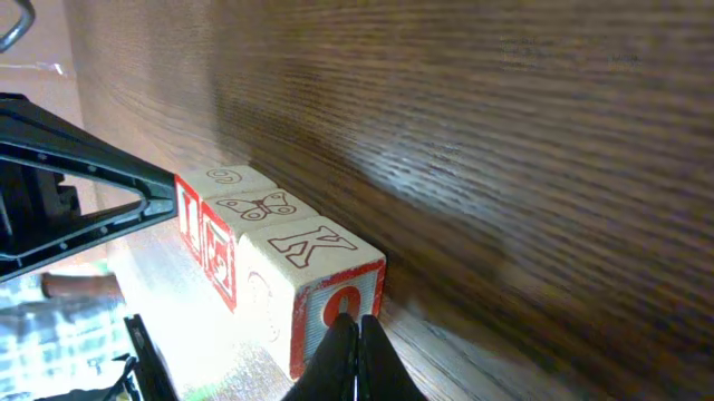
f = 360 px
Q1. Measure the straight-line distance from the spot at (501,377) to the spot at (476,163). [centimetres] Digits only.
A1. 4.6

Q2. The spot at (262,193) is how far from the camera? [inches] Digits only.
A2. 5.2

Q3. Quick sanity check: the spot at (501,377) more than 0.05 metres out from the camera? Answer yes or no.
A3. Yes

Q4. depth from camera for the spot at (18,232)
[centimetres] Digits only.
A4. 14.3

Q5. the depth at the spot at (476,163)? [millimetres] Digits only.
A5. 74

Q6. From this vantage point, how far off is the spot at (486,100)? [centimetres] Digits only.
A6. 7.1

